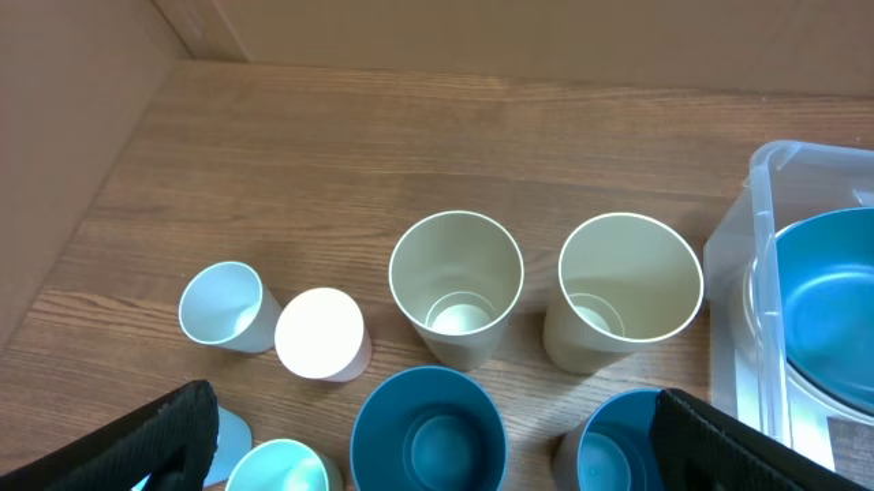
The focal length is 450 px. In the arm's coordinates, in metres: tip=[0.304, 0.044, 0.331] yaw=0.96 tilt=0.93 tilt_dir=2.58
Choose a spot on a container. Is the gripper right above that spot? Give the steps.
Container: pixel (811, 179)
Where the gripper would land: (462, 456)
Gap right in the picture ~ 0.297 m
Gap up in the picture ~ 0.204 m
Picture right, in the arm's axes = (cos(yaw), sin(yaw)) = (cos(0.96), sin(0.96)) = (0.574, 0.819)
Picture up, in the arm's axes = (-sin(yaw), cos(yaw)) = (-0.819, 0.574)
Move = gap right * picture right + gap up * picture up = 0.297 * (0.574, 0.819) + 0.204 * (-0.819, 0.574) = (0.003, 0.360) m
New position = tip + move = (0.304, 0.044) + (0.003, 0.360) = (0.307, 0.404) m
Distance to move = sqrt(0.003**2 + 0.360**2) = 0.360 m
Lined up (within 0.02 m)? 0.360 >= 0.02, so no
